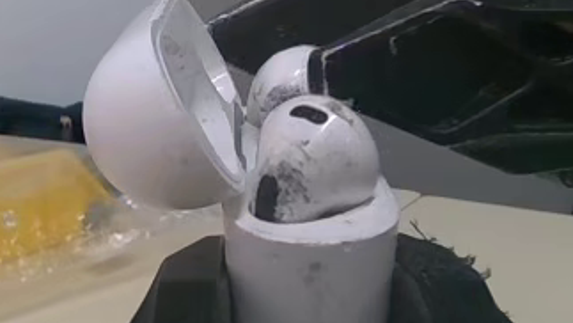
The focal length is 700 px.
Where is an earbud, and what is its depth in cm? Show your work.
Position in the image: (318, 157)
Opposite edges: (314, 96), (314, 219)
Size in pixels = 219 - 96 = 123 px
Actual size ≈ 1.3 cm
Depth = focal length * actual size / size in pixels = 700 * 1.3 / 123 = 7.4 cm
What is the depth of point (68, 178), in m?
0.542
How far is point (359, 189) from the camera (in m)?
0.074
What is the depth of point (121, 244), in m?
0.519
